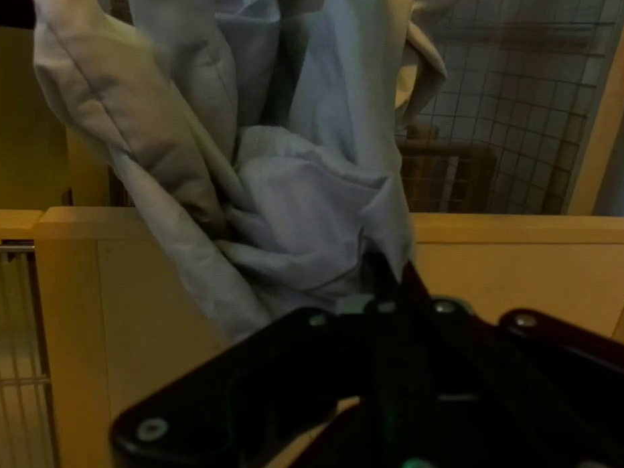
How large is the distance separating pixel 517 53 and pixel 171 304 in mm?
576

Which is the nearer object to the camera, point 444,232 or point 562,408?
point 562,408

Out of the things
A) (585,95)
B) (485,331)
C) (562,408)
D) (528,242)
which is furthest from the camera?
(585,95)

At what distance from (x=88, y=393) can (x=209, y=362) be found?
0.396m

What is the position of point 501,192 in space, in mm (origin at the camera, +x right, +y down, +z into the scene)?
(278, -61, 736)

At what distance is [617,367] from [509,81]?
2.227ft

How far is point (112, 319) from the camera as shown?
411 millimetres

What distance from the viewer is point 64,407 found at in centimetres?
43.7

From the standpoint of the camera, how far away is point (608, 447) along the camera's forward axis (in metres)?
0.075

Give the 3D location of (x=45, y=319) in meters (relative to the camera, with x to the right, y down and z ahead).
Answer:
(-0.220, 0.071, 0.399)

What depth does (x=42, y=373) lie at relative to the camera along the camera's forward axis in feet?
1.413

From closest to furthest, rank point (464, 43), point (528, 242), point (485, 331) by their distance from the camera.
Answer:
point (485, 331), point (528, 242), point (464, 43)

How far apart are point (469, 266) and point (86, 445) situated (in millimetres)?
398

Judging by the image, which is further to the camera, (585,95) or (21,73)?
(21,73)

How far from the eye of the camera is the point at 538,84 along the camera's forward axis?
653mm

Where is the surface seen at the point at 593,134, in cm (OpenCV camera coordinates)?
(32.4, -11.4, 58.1)

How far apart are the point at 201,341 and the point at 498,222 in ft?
0.964

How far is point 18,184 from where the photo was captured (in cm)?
86.3

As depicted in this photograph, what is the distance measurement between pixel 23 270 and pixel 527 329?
398 millimetres

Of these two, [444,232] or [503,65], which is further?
[503,65]

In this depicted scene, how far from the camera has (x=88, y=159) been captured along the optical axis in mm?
475

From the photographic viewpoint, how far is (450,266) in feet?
1.507

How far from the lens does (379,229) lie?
6.21 inches
